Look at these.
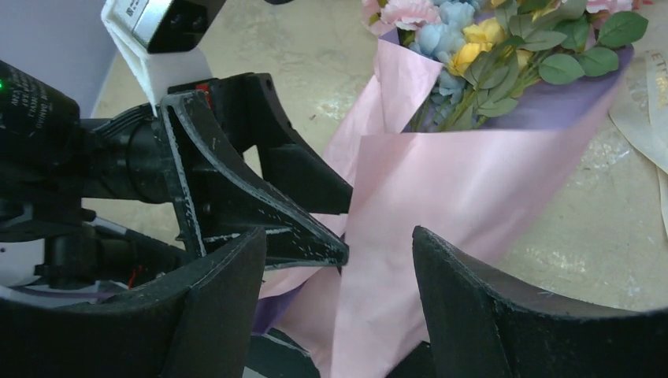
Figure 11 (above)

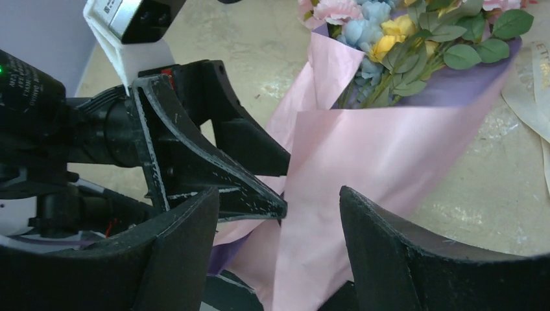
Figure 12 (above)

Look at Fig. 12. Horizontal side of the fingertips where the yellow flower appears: right
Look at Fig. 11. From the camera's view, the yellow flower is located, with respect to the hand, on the right.
